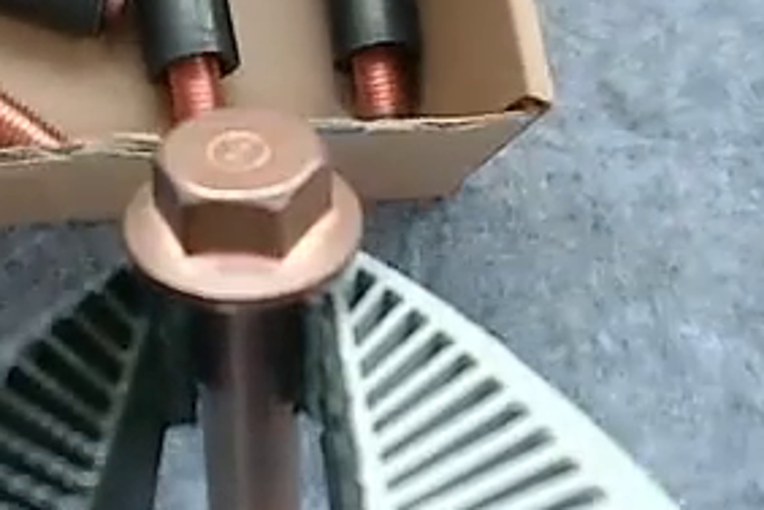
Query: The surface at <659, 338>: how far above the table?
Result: Its height is 0.0 cm.
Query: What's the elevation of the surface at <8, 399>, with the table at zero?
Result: Its height is 11.8 cm.
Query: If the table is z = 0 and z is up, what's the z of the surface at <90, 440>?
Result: Its height is 12.0 cm.
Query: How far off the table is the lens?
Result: It's 22.2 cm up.
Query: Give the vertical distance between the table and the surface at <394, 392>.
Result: Its height is 12.4 cm.
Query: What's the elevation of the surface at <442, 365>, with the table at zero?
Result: Its height is 12.3 cm.
